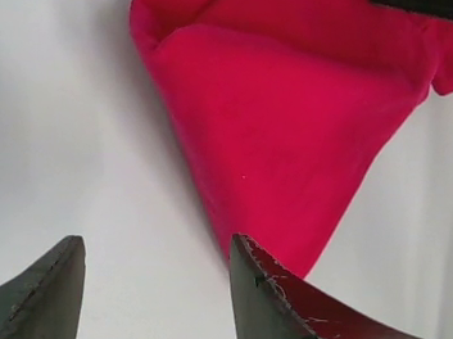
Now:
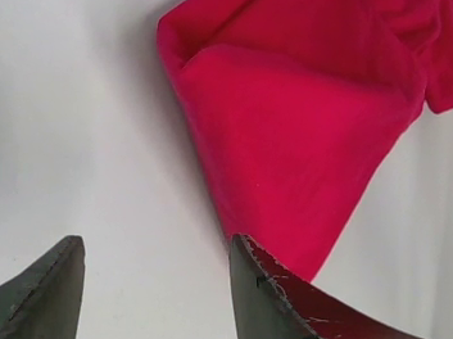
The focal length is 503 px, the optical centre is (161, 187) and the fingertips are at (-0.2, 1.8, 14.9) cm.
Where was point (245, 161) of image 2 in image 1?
[230, 151]
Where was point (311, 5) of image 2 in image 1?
out of view
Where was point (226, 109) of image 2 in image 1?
[207, 96]
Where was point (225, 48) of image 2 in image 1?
[206, 29]
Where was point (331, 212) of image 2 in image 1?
[324, 205]
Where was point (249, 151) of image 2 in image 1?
[235, 141]
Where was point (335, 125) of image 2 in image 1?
[330, 111]
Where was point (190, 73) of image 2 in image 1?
[164, 55]
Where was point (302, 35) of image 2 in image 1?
[295, 15]
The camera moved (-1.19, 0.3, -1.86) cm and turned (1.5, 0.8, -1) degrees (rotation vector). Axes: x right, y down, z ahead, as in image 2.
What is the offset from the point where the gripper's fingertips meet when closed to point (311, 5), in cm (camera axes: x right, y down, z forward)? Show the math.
In image 1: out of view, so can't triangulate
Estimated depth ≈ 26.4 cm
Right of the camera = (x - centre x) · depth / focal length = (311 - 161) · 26.4 / 503 = 7.9 cm
Down from the camera = (y - centre y) · depth / focal length = (5 - 187) · 26.4 / 503 = -9.6 cm
From the fingertips = (right, down, depth) - fingertips = (7.9, -9.6, 26.4) - (-0.2, 1.8, 14.9) = (8.1, -11.4, 11.5) cm
Between the fingers? no
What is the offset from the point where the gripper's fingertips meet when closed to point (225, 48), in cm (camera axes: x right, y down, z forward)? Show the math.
In image 1: (206, 29)
Lens distortion: small
Without the rotation = (206, 29) rotated by (-1.5, -0.8, 1) degrees = (201, 44)
Shift in x = 201 - 225 = -24 px
Pixels from centre = 201 - 161 = 40 px
Depth = (focal length · move right - pixels from centre · move ahead) / shift = (503 · (-1.19) - 40 · (-1.86)) / (-24) = (-598.57 - (-74.4)) / (-24) = -524.17 / (-24) = 21.8 cm
Right of the camera = (x - centre x) · depth / focal length = (225 - 161) · 21.8 / 503 = 2.8 cm
Down from the camera = (y - centre y) · depth / focal length = (48 - 187) · 21.8 / 503 = -6.0 cm
From the fingertips = (right, down, depth) - fingertips = (2.8, -6.0, 21.8) - (-0.2, 1.8, 14.9) = (3.0, -7.8, 6.9) cm
Between the fingers? no
